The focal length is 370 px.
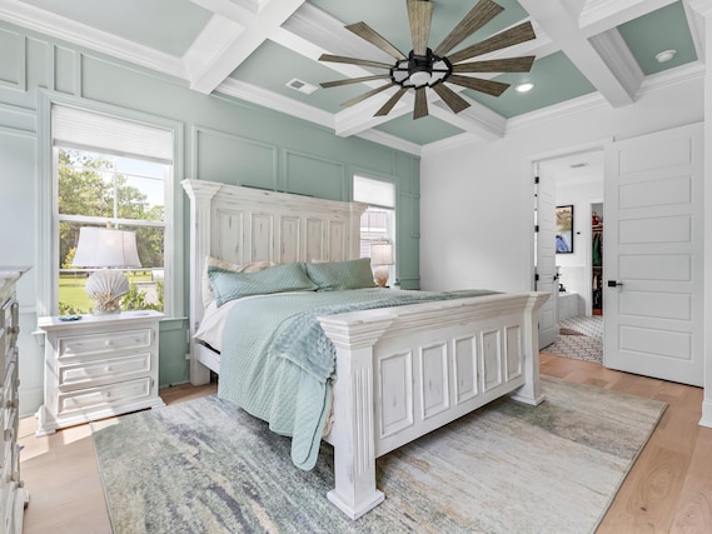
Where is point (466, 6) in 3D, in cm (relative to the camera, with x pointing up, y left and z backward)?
(179, -75, -254)

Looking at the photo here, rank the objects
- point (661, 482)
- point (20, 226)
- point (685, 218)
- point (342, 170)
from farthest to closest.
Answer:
1. point (342, 170)
2. point (685, 218)
3. point (20, 226)
4. point (661, 482)

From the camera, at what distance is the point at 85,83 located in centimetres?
280

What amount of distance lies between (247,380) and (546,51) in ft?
10.5

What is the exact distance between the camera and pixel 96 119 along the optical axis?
9.40ft

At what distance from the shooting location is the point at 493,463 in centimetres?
199

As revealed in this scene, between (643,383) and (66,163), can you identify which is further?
(643,383)

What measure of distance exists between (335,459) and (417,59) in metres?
2.30

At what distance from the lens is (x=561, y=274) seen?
762cm

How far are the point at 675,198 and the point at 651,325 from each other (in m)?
1.18

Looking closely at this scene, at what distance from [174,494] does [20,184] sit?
2.37m

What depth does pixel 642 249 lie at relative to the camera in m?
3.55

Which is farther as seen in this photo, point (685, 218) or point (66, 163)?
point (685, 218)

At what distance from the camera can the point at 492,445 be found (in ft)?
7.13

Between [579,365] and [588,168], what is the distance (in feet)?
13.1

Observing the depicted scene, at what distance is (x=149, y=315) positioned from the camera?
8.86ft

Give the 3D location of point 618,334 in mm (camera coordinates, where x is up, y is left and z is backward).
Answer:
(-670, -2604, -3709)

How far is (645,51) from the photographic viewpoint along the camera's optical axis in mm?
3154

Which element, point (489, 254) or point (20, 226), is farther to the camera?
point (489, 254)

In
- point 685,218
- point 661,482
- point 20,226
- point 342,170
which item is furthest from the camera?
point 342,170

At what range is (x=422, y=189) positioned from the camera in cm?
564

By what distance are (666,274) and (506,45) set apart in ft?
8.89

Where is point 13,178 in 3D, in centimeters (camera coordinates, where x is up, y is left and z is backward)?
(61, 237, -250)
